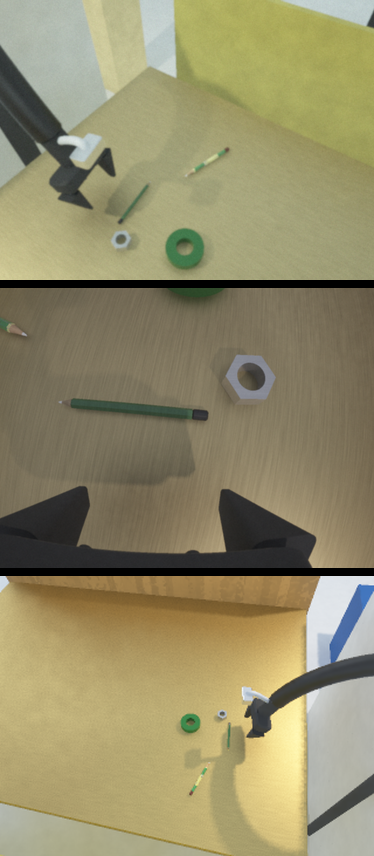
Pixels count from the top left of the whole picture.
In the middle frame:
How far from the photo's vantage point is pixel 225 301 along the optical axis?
0.195m

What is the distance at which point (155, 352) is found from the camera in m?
0.185

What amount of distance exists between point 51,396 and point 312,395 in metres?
0.207

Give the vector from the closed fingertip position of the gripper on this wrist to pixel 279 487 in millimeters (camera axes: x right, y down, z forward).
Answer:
(88, 3, 38)

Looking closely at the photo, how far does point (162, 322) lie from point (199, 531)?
0.162 metres

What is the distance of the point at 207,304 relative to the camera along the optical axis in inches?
7.60

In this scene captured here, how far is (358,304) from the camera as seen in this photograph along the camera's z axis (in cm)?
20.6

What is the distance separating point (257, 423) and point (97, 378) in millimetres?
124

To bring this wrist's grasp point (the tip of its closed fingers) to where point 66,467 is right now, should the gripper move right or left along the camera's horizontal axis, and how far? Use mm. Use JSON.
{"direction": "left", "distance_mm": 69}

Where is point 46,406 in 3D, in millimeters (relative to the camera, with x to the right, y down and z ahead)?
(-109, -17, 174)

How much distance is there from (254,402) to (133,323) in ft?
0.369

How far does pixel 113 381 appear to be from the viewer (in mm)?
180

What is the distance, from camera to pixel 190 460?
175mm

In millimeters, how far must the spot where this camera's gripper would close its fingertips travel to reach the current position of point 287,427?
113

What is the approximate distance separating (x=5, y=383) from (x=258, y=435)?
0.702 ft

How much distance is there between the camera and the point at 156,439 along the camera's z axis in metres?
0.175

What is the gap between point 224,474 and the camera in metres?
0.174

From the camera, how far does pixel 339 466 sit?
0.590ft

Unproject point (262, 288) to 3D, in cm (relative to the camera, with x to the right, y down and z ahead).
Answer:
(7.2, -12.6, 19.9)

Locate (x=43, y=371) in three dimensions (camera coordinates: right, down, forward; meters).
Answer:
(-0.117, -0.047, 0.178)

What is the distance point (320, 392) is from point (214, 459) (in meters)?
0.105
